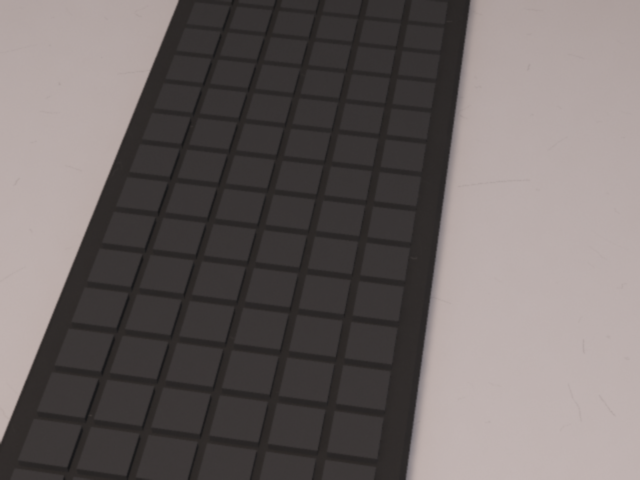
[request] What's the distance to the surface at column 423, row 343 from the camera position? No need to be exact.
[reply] 44 centimeters
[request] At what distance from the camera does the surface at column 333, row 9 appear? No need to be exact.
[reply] 56 centimeters
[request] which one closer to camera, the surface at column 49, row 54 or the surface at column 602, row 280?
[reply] The surface at column 602, row 280
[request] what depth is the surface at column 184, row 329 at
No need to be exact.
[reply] 43 centimeters
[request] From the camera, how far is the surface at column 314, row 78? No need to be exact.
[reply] 53 centimeters
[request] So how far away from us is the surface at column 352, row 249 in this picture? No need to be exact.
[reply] 46 centimeters
